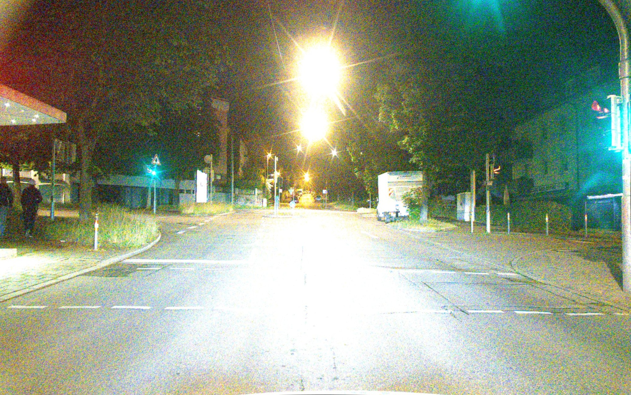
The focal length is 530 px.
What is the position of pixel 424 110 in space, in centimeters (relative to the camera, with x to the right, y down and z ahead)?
(518, -401, 2655)

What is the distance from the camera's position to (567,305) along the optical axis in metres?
7.90

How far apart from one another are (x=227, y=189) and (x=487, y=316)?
207ft

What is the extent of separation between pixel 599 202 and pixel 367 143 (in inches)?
686

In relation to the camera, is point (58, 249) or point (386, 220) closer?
point (58, 249)

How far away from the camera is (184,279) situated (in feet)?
32.6

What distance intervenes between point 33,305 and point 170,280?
255 centimetres

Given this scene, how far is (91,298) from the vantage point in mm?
8124

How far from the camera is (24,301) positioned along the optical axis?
25.4 feet

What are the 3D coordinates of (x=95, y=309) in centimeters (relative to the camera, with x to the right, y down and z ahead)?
(-305, 149, 720)

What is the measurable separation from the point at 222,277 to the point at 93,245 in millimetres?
6647

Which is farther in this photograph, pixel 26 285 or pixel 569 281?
pixel 569 281

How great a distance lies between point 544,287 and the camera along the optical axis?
9.56 metres

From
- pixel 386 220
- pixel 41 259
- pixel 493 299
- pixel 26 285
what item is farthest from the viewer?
pixel 386 220

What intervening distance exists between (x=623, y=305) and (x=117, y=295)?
7.69m

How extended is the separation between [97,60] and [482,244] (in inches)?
510

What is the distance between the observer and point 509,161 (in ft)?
156

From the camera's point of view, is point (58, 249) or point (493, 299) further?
point (58, 249)

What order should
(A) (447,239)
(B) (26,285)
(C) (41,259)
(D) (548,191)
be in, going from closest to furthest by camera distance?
(B) (26,285)
(C) (41,259)
(A) (447,239)
(D) (548,191)

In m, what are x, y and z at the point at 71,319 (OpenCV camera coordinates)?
(-3.16, 1.51, 6.73)

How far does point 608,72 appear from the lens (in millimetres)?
35197

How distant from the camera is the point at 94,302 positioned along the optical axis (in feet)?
25.5

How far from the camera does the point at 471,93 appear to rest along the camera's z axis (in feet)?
83.3
